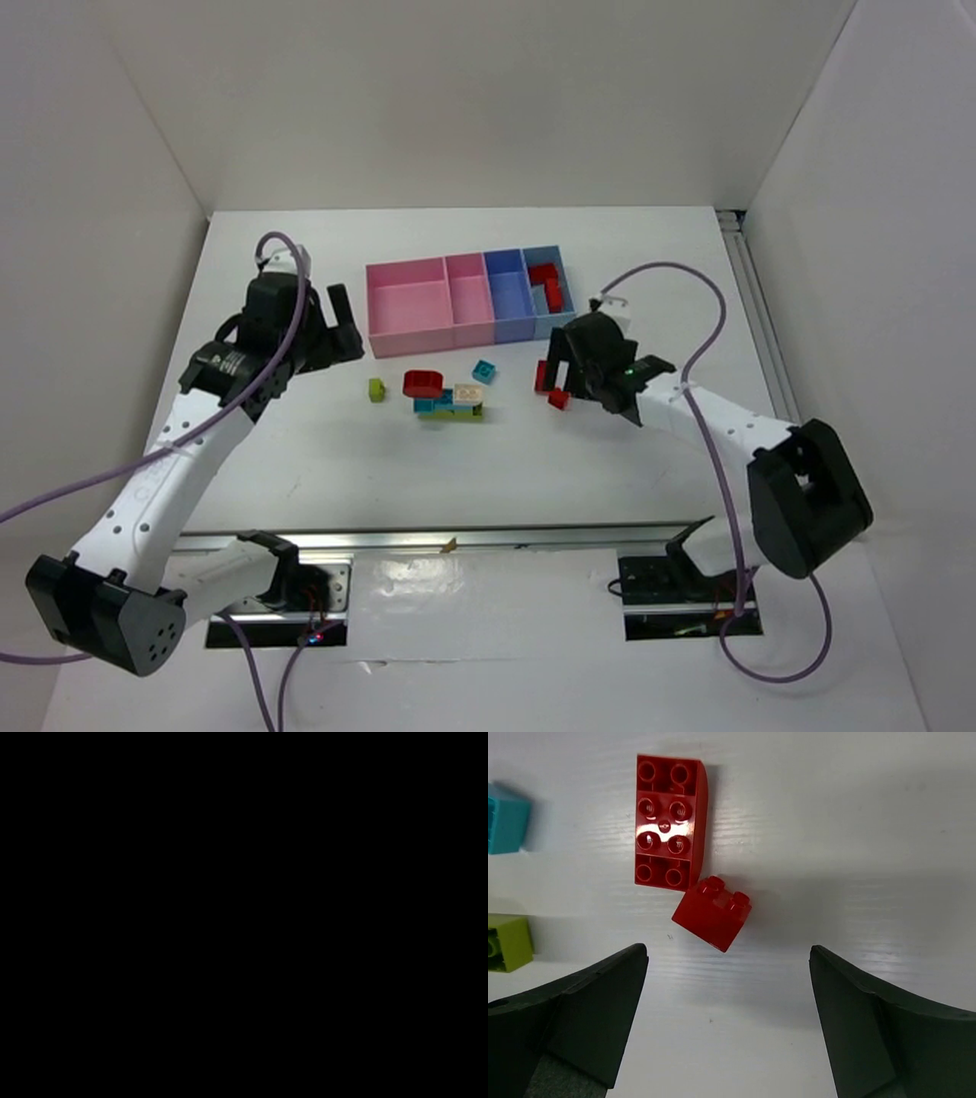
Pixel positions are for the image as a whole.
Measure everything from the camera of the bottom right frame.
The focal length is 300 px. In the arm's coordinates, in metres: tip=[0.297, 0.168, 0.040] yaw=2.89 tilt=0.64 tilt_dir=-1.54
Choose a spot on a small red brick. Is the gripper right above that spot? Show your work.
Small red brick: pixel (711, 914)
Where the gripper would land: (726, 951)
Offset right in the picture ≈ -0.007 m
Offset up in the picture ≈ 0.019 m
Picture right, in the arm's axes = (cos(yaw), sin(yaw)) = (cos(2.89), sin(2.89)) = (-0.969, 0.249)
Picture up, in the arm's axes = (-sin(yaw), cos(yaw)) = (-0.249, -0.969)
Move = offset right × picture right + offset up × picture up = -0.007 × (-0.969, 0.249) + 0.019 × (-0.249, -0.969) = (0.002, -0.020) m
Goal = tip + move = (0.297, 0.168) + (0.002, -0.020) = (0.299, 0.148) m
Distance to move = √(0.002² + (-0.020)²) = 0.02010 m
Lined up (within 0.02 m)? 0.02010 ≥ 0.02, so no
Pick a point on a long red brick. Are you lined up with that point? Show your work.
Long red brick: pixel (665, 823)
Where the gripper would land: (726, 951)
Offset right in the picture ≈ -0.032 m
Offset up in the picture ≈ 0.061 m
Picture right, in the arm's axes = (cos(yaw), sin(yaw)) = (cos(2.89), sin(2.89)) = (-0.969, 0.249)
Picture up, in the arm's axes = (-sin(yaw), cos(yaw)) = (-0.249, -0.969)
Move = offset right × picture right + offset up × picture up = -0.032 × (-0.969, 0.249) + 0.061 × (-0.249, -0.969) = (0.016, -0.067) m
Goal = tip + move = (0.297, 0.168) + (0.016, -0.067) = (0.313, 0.101) m
Distance to move = √(0.016² + (-0.067)²) = 0.069 m
Lined up (within 0.02 m)? 0.069 ≥ 0.02, so no
